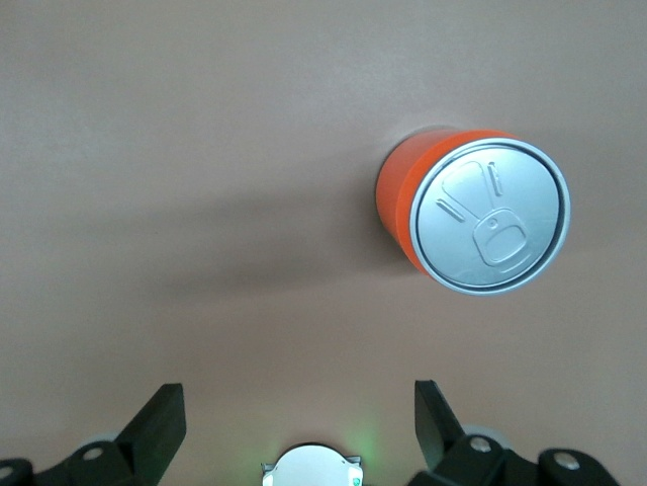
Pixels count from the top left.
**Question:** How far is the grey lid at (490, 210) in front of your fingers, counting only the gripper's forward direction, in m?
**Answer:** 0.239 metres

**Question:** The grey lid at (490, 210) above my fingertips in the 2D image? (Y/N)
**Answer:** Y

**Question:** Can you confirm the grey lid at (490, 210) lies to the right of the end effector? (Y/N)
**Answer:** Y

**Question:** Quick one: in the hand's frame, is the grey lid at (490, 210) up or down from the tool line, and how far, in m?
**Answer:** up by 0.067 metres

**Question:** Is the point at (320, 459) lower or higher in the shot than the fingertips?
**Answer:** lower

